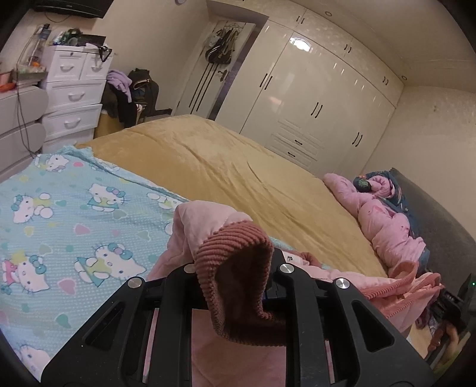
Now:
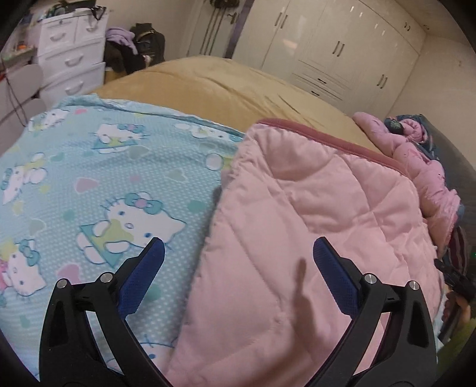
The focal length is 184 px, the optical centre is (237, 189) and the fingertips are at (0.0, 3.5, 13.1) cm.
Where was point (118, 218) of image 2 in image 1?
[103, 258]
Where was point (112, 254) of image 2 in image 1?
[97, 278]
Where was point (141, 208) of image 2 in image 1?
[118, 254]
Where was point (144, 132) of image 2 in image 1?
[125, 197]
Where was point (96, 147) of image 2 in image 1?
[90, 203]
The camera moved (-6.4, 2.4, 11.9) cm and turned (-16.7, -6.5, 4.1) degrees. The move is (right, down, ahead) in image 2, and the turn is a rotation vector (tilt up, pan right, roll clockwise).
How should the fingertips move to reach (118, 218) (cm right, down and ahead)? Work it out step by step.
In image 1: (103, 258)
Lens distortion: too large to triangulate
Estimated depth: about 18.3 cm
Right of the camera: about -14.2 cm
Down from the camera: about 3.5 cm
From the fingertips = (right, down, depth) - fingertips = (-14.2, 3.5, 18.3) - (0.0, 3.5, 13.1) = (-14.2, 0.0, 5.2) cm
Between the fingers? no
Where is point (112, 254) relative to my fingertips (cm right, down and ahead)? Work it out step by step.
In image 1: (97, 278)
Lens distortion: too large to triangulate
Estimated depth: about 15.4 cm
Right of the camera: about -13.5 cm
Down from the camera: about 6.9 cm
From the fingertips = (right, down, depth) - fingertips = (-13.5, 6.9, 15.4) - (0.0, 3.5, 13.1) = (-13.5, 3.4, 2.3) cm
Between the fingers? no
